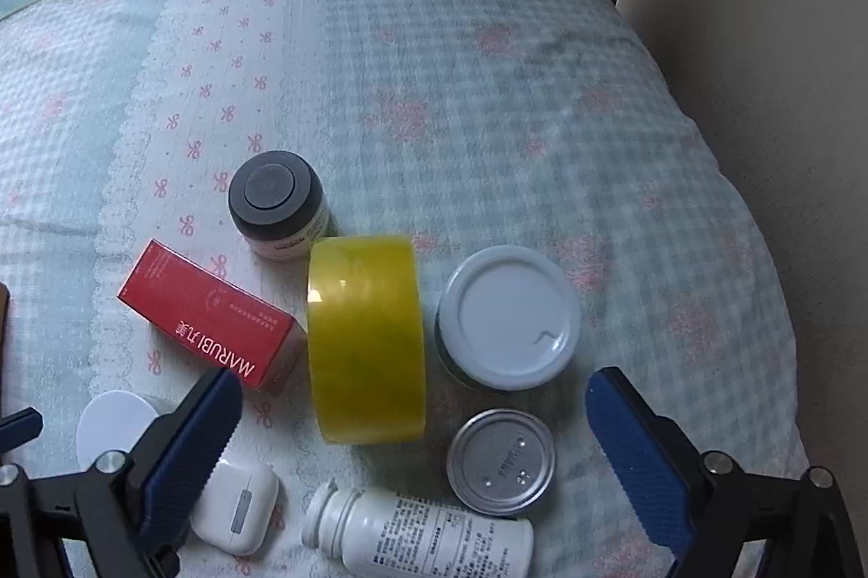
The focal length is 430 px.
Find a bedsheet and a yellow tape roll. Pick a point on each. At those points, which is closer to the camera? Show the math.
Bedsheet: at (466, 92), depth ≈ 30.8 cm
Yellow tape roll: at (361, 306), depth ≈ 15.3 cm
Compare the depths: 15.3 < 30.8
Closer: yellow tape roll
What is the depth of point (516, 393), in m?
0.225
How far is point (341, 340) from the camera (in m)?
0.150
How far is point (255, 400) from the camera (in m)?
0.220
